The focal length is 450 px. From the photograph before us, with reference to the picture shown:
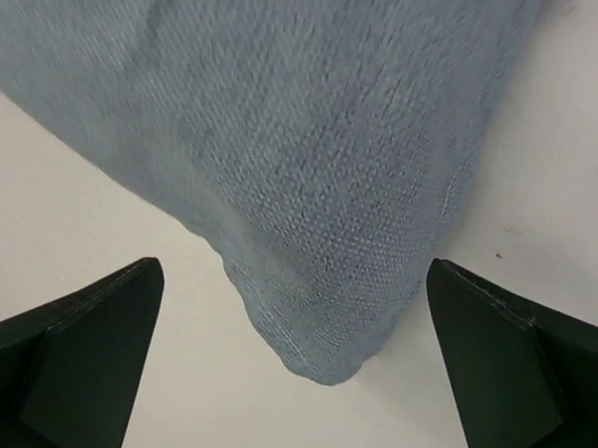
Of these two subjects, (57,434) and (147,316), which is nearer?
(57,434)

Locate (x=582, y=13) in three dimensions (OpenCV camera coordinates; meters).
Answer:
(0.149, -0.111, 0.228)

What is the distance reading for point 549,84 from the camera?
0.237m

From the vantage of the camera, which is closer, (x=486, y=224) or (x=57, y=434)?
(x=57, y=434)

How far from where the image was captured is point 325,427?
30.9cm

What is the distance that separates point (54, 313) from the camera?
0.093 metres

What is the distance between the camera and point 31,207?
1.122 ft

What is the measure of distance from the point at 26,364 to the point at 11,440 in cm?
1.2

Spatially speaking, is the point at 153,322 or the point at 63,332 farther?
the point at 153,322

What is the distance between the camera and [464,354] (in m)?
0.115

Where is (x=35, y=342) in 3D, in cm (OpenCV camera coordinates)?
(-4.7, 2.1, 7.9)

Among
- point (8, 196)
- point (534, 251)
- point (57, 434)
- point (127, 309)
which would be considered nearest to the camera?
point (57, 434)

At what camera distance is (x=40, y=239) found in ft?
1.134

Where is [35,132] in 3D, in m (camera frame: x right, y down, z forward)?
(-0.200, -0.069, 0.328)

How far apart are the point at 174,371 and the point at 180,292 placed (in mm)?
64

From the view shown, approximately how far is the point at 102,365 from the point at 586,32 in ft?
0.887

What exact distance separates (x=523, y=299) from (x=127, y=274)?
4.01 inches

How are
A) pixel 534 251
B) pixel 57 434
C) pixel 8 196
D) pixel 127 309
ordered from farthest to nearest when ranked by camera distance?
pixel 8 196 → pixel 534 251 → pixel 127 309 → pixel 57 434

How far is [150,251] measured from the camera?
322mm

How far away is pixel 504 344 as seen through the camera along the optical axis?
0.093m

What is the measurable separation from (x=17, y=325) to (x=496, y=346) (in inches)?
3.94

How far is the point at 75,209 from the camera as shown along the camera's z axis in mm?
332

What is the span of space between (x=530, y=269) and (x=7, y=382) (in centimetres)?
26.1
